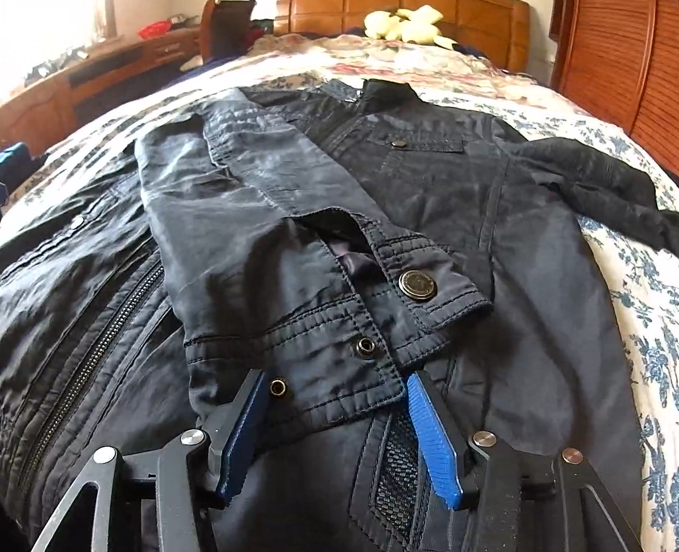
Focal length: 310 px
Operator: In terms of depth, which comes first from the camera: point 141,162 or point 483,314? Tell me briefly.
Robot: Point 483,314 is the nearer one.
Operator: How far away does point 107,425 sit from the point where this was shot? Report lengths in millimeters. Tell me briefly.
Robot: Point 107,425 sits about 90 mm away.
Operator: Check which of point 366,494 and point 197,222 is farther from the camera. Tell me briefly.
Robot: It's point 197,222.
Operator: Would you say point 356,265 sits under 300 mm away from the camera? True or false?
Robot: True
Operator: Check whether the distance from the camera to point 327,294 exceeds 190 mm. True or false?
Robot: False
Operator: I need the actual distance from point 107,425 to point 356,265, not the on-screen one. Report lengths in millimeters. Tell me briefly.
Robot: Around 135 mm, point to point.
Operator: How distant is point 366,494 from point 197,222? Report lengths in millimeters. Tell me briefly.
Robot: Approximately 154 mm.
